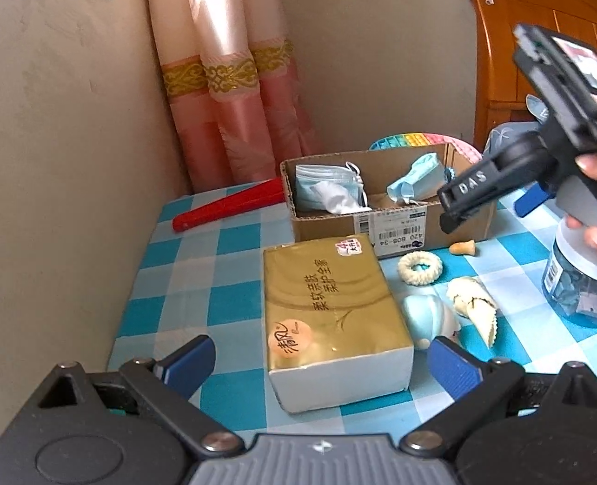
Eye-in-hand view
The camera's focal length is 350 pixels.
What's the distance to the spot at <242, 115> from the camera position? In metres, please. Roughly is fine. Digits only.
0.55
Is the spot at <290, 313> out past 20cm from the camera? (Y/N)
Y
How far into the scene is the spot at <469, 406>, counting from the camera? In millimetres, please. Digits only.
65
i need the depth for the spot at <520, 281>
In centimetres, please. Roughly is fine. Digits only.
30
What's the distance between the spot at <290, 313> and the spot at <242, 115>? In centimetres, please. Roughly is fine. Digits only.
42
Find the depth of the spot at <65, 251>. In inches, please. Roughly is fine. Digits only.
11
